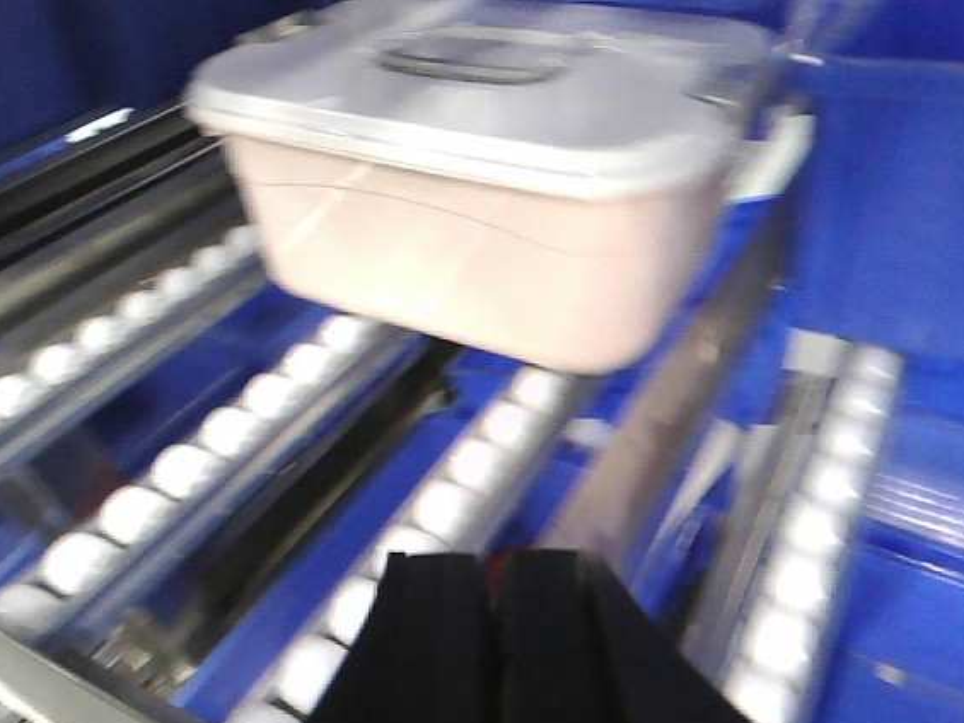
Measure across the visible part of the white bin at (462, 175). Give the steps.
Physical span ≈ 28.3 cm
Edge pixels: (227, 151), (721, 203)
Span in the image = √((721 - 227)² + (203 - 151)²) = 497 px
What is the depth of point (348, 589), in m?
0.40
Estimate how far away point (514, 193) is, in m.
0.42
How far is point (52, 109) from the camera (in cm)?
82.1
